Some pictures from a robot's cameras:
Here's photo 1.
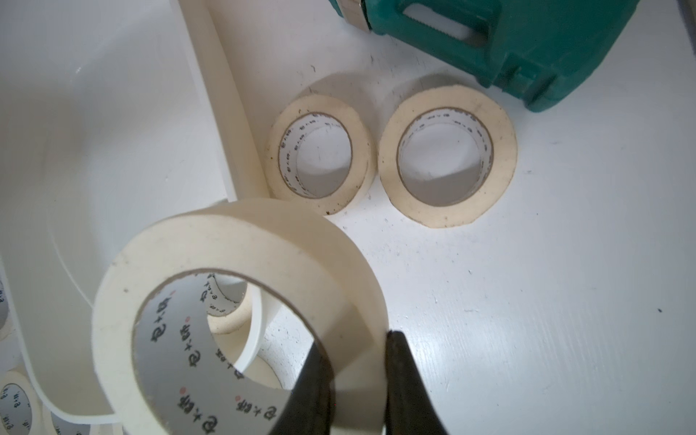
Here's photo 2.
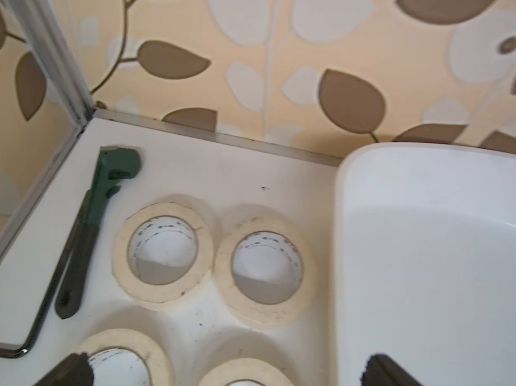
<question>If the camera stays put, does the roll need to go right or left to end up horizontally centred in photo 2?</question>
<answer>right</answer>
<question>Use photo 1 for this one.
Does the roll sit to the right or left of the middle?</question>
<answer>right</answer>
